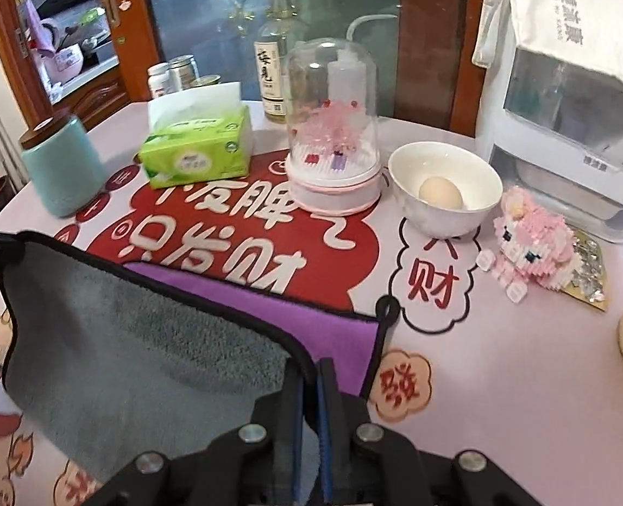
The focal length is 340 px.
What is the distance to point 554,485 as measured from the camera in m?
0.151

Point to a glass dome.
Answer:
(334, 136)

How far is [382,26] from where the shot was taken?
1.317 feet

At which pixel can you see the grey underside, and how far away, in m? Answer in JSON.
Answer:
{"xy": [133, 342], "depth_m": 0.205}

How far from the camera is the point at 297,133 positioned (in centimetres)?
32.5

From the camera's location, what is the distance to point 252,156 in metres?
0.439

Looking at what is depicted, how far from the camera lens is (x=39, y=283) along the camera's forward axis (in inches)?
7.89

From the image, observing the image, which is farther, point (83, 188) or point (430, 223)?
point (83, 188)

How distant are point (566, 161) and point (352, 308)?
0.275 metres

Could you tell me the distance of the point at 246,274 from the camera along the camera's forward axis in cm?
30.1

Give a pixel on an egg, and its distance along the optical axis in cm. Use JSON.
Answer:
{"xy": [442, 190], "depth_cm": 29.6}

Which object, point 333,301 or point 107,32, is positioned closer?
point 333,301

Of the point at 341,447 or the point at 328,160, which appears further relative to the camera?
the point at 328,160

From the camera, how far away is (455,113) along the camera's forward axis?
470mm

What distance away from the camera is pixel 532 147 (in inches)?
10.90

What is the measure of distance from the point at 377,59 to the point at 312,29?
0.374ft

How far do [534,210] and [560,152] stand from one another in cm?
10.3

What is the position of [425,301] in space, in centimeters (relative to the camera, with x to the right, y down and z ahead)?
(9.8, 4.0, 27.2)

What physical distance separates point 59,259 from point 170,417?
15.0 cm

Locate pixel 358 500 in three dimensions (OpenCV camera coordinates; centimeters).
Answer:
(1.2, 5.8, 6.2)
